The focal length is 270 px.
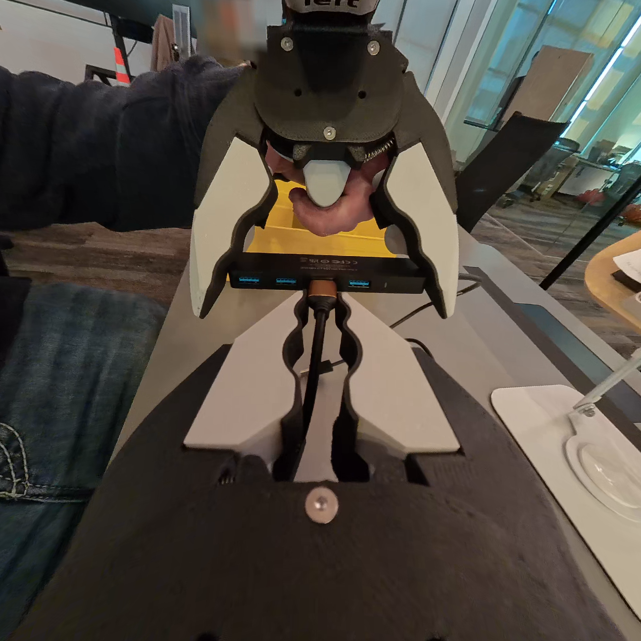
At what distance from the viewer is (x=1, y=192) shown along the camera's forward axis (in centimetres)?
23.4

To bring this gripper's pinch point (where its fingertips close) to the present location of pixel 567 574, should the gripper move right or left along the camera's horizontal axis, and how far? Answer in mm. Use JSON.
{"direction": "right", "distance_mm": 41}

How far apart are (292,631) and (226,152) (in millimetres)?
164

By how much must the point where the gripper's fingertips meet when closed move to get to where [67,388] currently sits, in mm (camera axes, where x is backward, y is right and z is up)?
(-103, -241, -79)

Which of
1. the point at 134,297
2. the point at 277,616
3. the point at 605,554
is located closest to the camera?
the point at 277,616

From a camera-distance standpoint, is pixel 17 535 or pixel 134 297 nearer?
pixel 17 535

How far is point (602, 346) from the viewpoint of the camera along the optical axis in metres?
0.500

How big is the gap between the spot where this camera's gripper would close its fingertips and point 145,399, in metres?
0.218

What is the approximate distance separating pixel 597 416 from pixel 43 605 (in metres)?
0.524

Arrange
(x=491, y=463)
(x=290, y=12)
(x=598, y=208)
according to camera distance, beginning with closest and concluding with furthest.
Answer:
(x=491, y=463), (x=290, y=12), (x=598, y=208)

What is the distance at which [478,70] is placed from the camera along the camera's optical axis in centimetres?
394.3

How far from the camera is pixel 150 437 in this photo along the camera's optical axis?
0.213 feet

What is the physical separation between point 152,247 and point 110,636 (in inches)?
73.94

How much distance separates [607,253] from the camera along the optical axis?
0.929ft

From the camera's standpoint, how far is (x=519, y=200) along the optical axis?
14.950 ft

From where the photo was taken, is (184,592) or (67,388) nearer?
(184,592)

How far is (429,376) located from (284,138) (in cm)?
12.7

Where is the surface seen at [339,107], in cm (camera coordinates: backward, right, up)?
(-12.9, 0.9, 10.2)

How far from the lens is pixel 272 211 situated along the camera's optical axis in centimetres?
51.5

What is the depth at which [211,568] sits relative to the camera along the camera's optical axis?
0.042 m

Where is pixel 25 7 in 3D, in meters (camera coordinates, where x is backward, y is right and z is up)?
(-3.155, -3.457, 3.668)

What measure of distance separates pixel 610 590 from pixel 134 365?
1.606ft

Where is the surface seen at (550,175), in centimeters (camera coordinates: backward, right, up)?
(-454.1, 388.7, 245.0)

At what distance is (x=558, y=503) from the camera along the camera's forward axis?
26.8cm

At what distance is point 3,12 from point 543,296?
607.3 cm

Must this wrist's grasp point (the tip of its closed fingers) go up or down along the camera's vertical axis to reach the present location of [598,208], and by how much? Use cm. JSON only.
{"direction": "up", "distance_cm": 178.3}

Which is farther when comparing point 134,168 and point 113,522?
point 134,168
